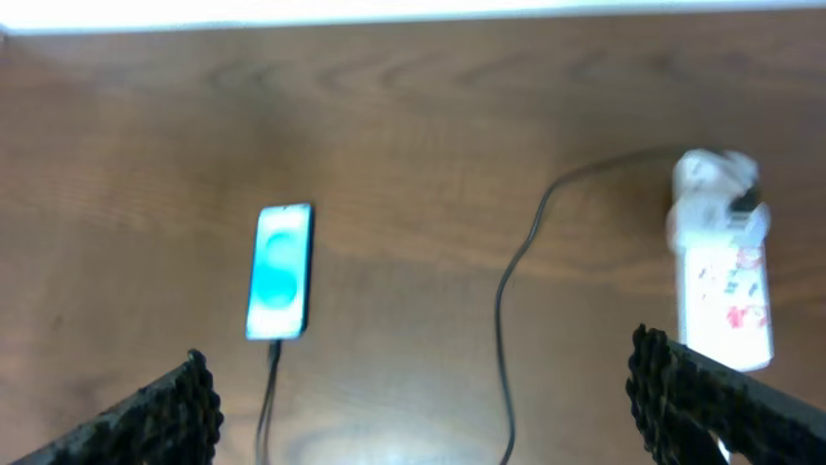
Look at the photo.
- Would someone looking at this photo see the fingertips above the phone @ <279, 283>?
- nope
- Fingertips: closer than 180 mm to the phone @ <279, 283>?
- nope
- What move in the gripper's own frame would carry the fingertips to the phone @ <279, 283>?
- 156 mm to the left / 191 mm down / 352 mm forward
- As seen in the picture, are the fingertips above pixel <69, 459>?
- yep
